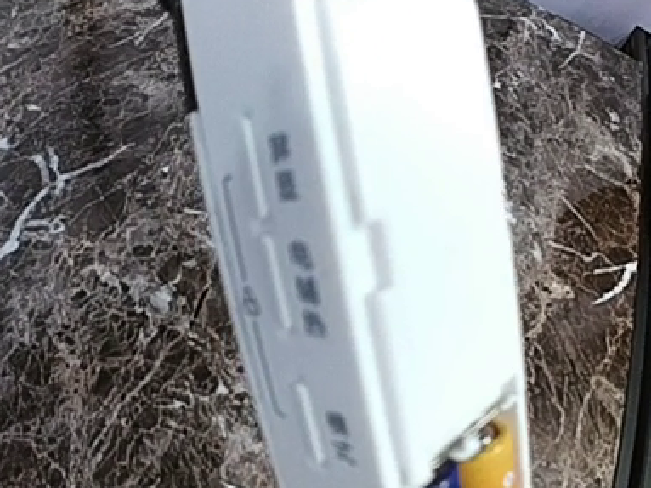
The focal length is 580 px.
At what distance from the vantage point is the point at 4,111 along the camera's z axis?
0.305 m

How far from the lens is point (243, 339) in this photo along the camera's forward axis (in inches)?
2.51

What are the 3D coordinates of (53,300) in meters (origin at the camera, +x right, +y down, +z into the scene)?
(-0.128, 0.026, 0.254)

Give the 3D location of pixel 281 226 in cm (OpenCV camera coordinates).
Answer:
(-0.4, -0.2, 5.4)

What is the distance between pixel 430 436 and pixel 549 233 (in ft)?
1.017

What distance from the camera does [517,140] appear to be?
1.252 ft

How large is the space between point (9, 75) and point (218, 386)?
0.236 metres

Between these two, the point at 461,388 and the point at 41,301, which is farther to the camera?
the point at 41,301

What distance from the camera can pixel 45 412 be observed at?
22.6cm

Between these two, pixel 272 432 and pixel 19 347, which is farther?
pixel 19 347

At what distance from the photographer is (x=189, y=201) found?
0.299 m

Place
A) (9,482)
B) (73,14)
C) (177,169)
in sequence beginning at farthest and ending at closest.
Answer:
1. (73,14)
2. (177,169)
3. (9,482)

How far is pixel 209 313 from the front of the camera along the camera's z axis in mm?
268

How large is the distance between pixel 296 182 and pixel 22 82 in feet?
1.114

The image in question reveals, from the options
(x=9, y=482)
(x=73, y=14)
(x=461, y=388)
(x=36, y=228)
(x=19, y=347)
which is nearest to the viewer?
(x=461, y=388)

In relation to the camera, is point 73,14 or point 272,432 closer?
point 272,432

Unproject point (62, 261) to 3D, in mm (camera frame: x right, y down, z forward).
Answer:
(-128, 8, 265)

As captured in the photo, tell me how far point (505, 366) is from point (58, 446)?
21.6 cm

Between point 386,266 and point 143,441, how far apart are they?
8.33 inches

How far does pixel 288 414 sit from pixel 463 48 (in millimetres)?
44

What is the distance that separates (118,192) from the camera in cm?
29.3

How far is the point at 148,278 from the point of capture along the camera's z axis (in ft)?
0.889

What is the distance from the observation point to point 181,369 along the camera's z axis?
25.1 cm
